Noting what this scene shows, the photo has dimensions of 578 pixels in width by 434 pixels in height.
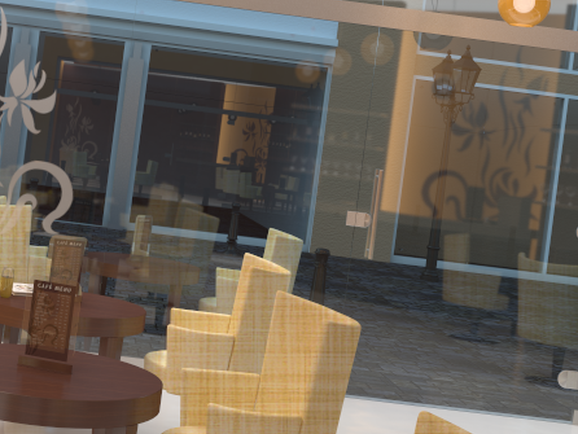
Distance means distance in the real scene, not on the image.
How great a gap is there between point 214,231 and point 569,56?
267cm

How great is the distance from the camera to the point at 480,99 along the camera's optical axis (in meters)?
7.92

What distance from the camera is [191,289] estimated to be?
7.70m

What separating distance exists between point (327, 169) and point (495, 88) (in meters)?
1.26

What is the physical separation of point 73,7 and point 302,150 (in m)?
1.81

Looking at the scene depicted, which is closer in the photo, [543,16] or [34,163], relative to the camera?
[543,16]

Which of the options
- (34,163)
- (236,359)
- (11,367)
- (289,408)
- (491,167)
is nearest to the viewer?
(11,367)

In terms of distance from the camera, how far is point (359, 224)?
309 inches

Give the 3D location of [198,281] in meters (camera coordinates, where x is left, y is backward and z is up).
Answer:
(0.60, -7.71, -0.43)

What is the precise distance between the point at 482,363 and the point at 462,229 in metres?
0.91

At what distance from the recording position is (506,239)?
8.02 m

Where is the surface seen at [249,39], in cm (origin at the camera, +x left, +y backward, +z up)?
(26, -765, 118)

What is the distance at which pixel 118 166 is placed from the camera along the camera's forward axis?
756cm

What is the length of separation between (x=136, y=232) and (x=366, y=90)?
1809mm

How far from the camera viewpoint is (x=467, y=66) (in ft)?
25.9

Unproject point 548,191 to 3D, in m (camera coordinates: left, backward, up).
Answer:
(-1.74, -8.04, 0.18)

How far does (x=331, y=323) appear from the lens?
4012 mm

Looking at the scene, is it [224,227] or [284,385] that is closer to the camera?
[284,385]

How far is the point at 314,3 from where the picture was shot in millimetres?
7687

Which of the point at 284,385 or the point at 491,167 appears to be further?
the point at 491,167

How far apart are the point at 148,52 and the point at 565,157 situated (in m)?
2.90

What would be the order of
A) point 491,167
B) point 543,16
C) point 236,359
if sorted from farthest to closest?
point 491,167 > point 543,16 > point 236,359

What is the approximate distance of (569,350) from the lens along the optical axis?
26.7ft
